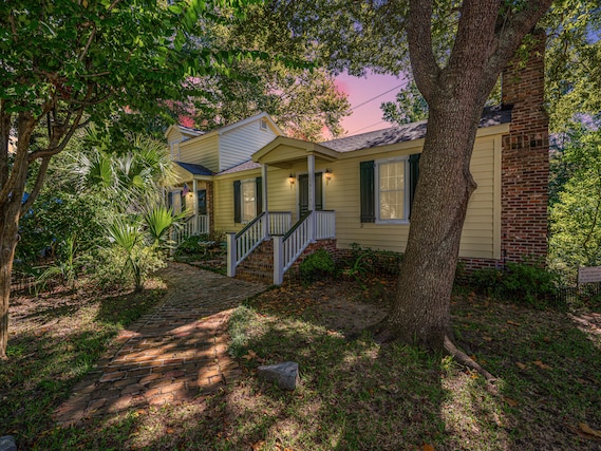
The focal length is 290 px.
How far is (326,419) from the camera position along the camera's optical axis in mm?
2416

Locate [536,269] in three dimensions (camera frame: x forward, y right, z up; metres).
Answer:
(5.77, 4.42, -0.84)

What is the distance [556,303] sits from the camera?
5548mm

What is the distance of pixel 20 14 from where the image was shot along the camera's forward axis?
2.63 meters

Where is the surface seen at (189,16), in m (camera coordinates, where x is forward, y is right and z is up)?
(2.43, -0.93, 1.75)

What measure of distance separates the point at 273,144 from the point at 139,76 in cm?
576

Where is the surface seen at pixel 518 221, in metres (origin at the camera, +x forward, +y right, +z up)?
(6.34, 4.50, 0.09)

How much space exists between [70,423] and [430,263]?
3813 mm

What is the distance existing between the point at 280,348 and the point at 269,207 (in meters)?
7.79

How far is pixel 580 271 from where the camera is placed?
5745 mm

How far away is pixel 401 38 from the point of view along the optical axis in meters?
8.23

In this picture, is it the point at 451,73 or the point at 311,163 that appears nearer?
the point at 451,73

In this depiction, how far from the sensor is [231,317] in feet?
15.3

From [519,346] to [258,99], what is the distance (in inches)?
802

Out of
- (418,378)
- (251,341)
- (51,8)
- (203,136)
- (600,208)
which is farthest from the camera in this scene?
(203,136)

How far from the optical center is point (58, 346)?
3541 mm

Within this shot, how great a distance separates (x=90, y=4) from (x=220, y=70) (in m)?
1.23

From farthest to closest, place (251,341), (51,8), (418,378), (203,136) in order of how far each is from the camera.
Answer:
1. (203,136)
2. (251,341)
3. (418,378)
4. (51,8)

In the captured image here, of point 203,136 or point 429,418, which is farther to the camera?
point 203,136

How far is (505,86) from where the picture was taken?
6868mm

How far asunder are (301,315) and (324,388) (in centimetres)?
210

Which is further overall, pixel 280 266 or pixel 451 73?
pixel 280 266

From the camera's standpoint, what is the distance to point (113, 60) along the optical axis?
255 cm
